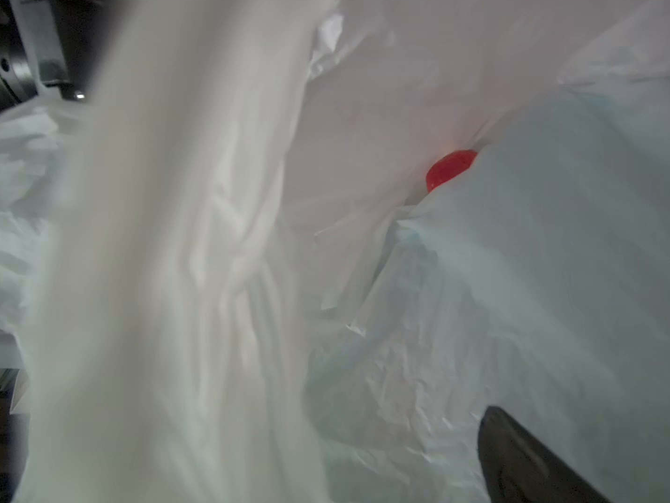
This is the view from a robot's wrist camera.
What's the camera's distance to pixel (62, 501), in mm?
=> About 150 mm.
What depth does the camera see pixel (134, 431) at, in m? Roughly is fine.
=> About 0.17 m.
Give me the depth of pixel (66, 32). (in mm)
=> About 121 mm.
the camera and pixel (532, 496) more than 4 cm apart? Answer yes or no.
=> Yes.
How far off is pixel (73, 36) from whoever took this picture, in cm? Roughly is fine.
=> About 12 cm.
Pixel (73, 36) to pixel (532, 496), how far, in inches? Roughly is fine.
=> About 8 in.
